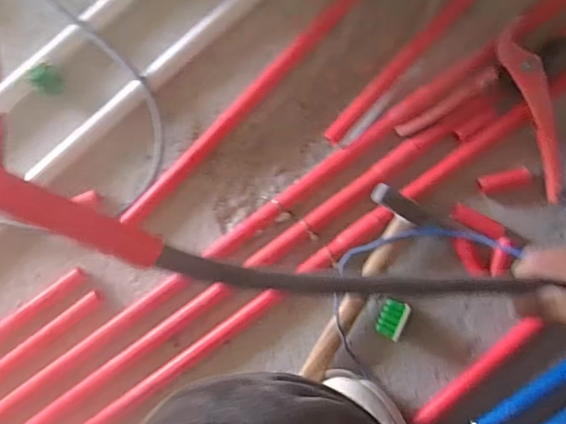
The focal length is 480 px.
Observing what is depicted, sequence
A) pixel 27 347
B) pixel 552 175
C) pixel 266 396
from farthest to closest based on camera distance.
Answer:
pixel 27 347, pixel 552 175, pixel 266 396

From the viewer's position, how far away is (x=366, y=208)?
0.572 m

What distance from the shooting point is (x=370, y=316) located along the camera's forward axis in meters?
0.583

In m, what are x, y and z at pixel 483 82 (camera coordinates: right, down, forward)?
(0.230, -0.148, 0.554)

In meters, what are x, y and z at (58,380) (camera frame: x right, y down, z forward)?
(-0.282, 0.212, 0.605)

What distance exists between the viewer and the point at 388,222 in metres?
0.560

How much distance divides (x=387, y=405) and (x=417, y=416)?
0.183 ft

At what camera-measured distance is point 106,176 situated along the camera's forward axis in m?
0.625

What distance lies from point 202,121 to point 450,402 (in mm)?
455

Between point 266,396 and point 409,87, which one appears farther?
point 409,87

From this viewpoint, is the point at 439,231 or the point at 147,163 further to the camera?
the point at 147,163

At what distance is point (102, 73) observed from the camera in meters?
0.634

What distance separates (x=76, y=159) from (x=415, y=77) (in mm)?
437

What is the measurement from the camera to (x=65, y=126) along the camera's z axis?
651 millimetres

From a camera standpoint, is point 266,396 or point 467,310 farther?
point 467,310

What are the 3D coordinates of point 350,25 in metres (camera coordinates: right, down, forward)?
(0.087, -0.240, 0.623)

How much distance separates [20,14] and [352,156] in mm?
484

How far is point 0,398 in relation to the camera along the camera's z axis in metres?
0.615

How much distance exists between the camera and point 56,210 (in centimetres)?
24.2

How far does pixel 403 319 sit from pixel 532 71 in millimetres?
313

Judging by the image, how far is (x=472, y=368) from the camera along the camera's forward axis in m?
0.556

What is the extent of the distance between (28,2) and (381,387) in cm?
67.5

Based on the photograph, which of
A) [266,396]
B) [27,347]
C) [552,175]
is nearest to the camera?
[266,396]
